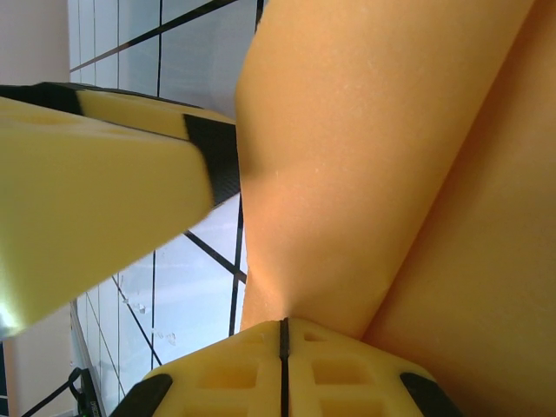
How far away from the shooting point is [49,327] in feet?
2.22

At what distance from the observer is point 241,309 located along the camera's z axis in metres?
0.13

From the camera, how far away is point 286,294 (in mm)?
99

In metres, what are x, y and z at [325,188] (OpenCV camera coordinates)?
(0.012, -0.006, 0.084)

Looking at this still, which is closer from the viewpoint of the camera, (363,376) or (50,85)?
(363,376)

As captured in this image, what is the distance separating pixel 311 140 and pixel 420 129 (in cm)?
2.7

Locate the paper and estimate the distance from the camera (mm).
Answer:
(365, 156), 76 mm

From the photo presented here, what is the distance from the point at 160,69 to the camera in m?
0.19

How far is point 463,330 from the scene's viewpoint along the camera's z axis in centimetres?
6.5

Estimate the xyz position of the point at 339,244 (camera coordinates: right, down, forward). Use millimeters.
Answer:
(15, 8, 85)

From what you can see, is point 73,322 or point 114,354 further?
point 73,322

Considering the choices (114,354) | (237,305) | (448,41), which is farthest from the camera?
(114,354)

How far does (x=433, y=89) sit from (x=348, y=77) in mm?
19

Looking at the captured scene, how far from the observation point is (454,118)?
6.3 centimetres

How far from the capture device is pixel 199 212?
72mm

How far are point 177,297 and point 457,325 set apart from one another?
6.03 inches

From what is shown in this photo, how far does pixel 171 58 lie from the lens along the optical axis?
0.17 meters
